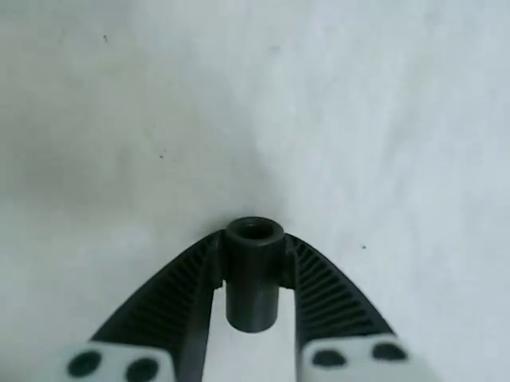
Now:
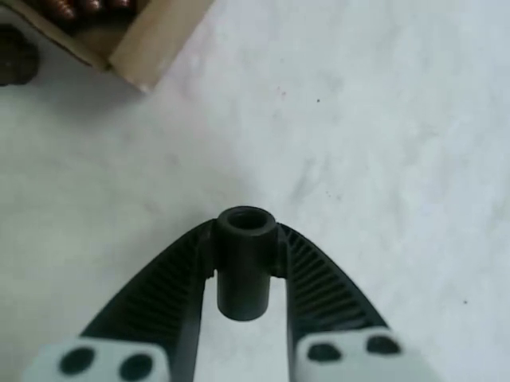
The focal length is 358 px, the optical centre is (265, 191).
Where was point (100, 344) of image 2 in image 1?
on the gripper
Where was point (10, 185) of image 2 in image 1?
out of view
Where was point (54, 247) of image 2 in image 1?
out of view
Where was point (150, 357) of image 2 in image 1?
on the gripper
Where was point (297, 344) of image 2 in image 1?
on the gripper
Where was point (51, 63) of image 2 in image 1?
out of view
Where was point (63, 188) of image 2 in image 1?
out of view
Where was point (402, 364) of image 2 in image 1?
on the gripper
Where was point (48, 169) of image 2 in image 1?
out of view
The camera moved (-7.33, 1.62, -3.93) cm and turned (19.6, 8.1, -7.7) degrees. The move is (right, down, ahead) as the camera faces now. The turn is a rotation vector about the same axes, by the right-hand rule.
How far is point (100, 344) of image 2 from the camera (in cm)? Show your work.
Match in image 1: it moves with the camera, so can't triangulate
Estimated depth ≈ 7.6 cm
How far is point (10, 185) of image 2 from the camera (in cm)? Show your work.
Match in image 1: out of view, so can't triangulate
Estimated depth ≈ 13.7 cm
